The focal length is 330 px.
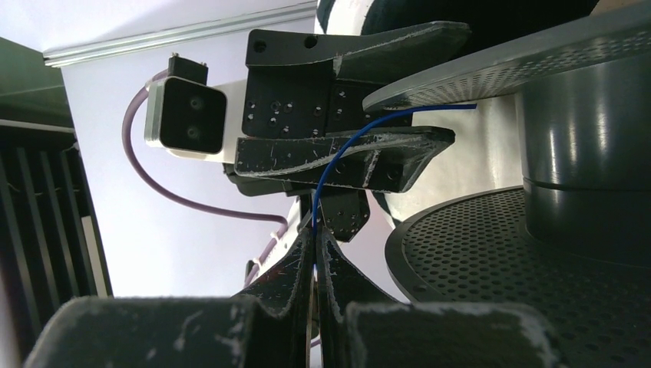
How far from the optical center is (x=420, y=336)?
0.031 metres

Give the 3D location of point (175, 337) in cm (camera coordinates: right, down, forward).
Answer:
(-1.4, 1.4, 3.0)

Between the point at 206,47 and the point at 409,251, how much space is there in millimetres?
921

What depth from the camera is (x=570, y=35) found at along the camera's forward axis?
79 mm

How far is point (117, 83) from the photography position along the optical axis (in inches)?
35.58

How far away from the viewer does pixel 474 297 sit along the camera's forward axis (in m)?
0.103

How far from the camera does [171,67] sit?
0.194 meters

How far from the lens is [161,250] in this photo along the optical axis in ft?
3.130

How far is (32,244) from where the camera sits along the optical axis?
180.7 centimetres

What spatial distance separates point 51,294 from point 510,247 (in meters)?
2.441

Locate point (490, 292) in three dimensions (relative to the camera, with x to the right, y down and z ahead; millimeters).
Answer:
(52, 34, 104)

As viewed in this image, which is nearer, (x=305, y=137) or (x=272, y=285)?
(x=272, y=285)

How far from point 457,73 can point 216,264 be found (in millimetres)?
962

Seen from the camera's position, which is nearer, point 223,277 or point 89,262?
point 223,277

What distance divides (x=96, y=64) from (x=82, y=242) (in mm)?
1677

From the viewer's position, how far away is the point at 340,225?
1.087ft

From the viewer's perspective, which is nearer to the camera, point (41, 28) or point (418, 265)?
point (418, 265)
